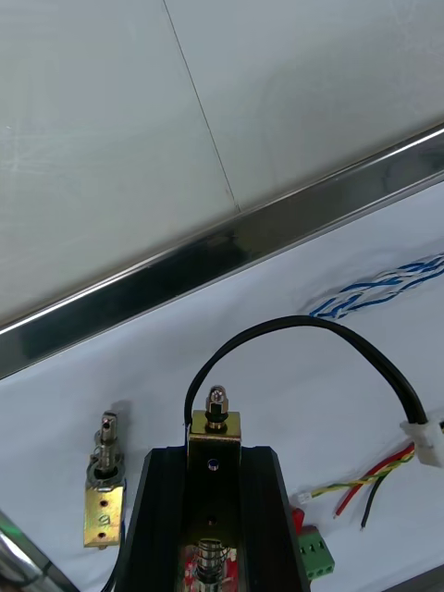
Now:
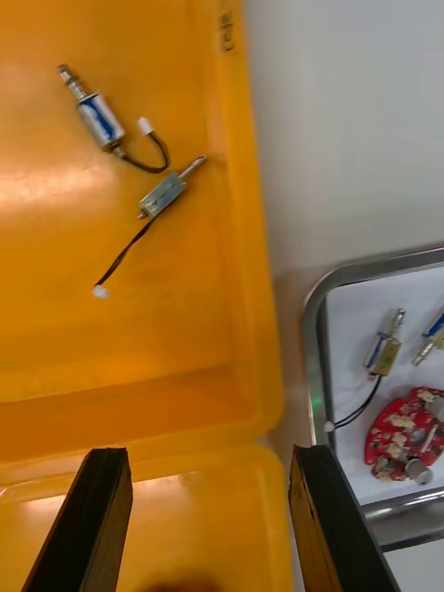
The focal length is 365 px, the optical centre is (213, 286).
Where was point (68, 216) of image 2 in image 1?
out of view
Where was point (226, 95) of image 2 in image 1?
out of view
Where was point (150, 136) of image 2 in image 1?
out of view
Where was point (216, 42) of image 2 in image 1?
out of view
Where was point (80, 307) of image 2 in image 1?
out of view
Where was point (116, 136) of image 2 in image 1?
out of view
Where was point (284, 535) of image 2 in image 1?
out of view
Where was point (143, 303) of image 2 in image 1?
out of view
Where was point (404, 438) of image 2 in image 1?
out of view
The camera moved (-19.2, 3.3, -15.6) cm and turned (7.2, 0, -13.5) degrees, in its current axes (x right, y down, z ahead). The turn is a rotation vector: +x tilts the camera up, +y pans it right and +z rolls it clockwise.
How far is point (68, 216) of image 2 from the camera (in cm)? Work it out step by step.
Same point in image 1: out of view, so can't triangulate
Depth: about 24.4 cm
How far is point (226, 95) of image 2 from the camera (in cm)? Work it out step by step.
Same point in image 1: out of view, so can't triangulate
Depth: about 17.5 cm
